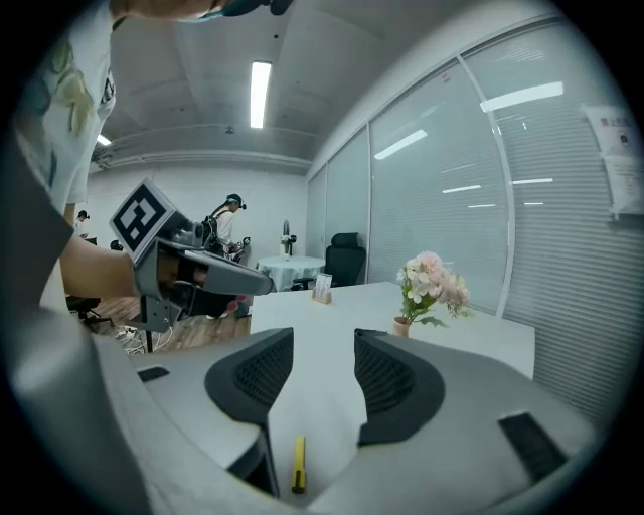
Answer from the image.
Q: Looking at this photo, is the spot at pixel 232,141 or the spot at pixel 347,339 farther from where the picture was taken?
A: the spot at pixel 232,141
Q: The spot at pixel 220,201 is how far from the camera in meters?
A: 2.958 m
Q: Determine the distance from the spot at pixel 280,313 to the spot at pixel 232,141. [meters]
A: 3.973 m
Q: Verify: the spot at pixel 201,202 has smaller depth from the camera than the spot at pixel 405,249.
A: no
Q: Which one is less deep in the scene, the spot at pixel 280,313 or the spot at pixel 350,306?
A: the spot at pixel 280,313
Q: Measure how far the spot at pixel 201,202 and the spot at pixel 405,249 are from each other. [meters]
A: 3.928 m
